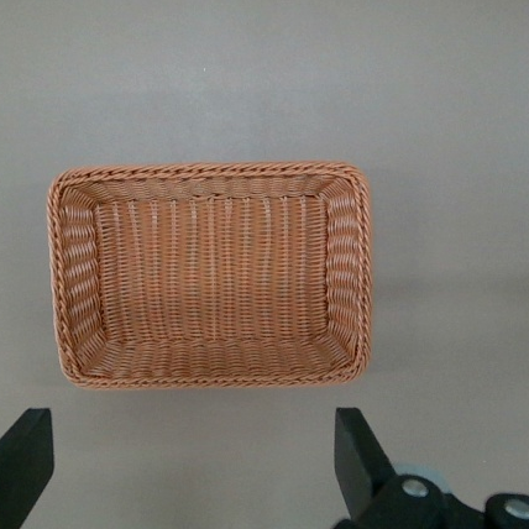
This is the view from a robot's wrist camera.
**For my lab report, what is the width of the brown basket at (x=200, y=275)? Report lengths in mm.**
~238 millimetres

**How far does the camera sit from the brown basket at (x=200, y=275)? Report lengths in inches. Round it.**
~23 inches

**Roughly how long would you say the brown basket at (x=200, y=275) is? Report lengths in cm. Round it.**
~34 centimetres

